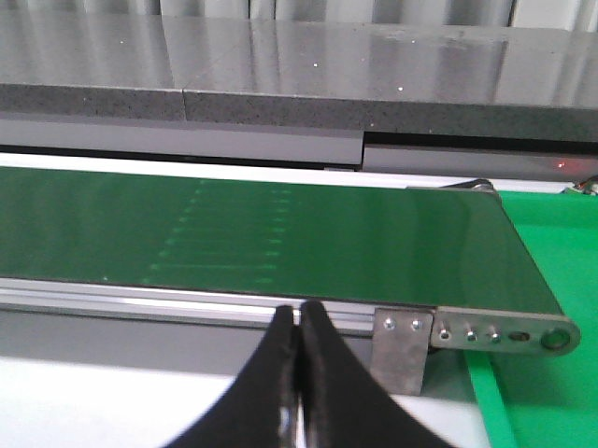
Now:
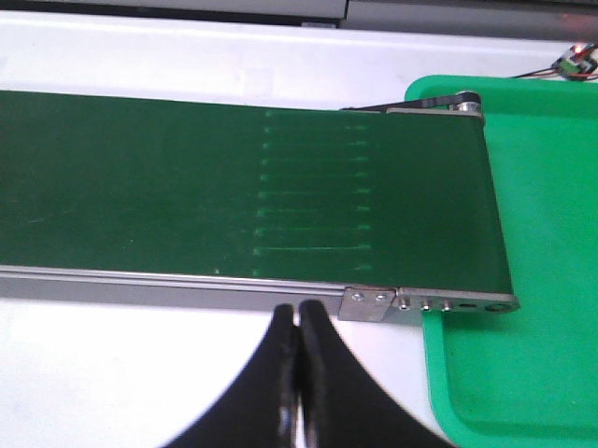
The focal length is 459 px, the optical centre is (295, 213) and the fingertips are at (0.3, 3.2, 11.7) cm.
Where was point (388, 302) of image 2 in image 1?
[426, 339]
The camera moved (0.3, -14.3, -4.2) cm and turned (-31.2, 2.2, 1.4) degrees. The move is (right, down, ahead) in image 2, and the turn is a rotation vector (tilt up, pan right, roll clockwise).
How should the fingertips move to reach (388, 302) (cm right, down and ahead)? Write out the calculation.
Match in image 1: (426, 339)
Lens distortion: small
Without the rotation = (426, 339) rotated by (31.2, -2.2, -1.4) degrees = (407, 80)
Parallax in y = 80 - 302 = -222 px
Pixels from centre = 80 - 213 = -133 px
Depth = (focal length × move down - pixels from centre × move ahead) / parallax = (459 × (-14.3) - (-133) × (-4.2)) / (-222) = (-6563.7 - 558.6) / (-222) = -7122.3 / (-222) = 32.1 cm
Right of the camera = (x - centre x) × depth / focal length = (388 - 295) × 32.1 / 459 = 6.5 cm
Down from the camera = (y - centre y) × depth / focal length = (302 - 213) × 32.1 / 459 = 6.2 cm
From the fingertips = (right, down, depth) - fingertips = (6.5, 6.2, 32.1) - (0.3, 3.2, 11.7) = (6.2, 3.0, 20.4) cm
Between the fingers? no
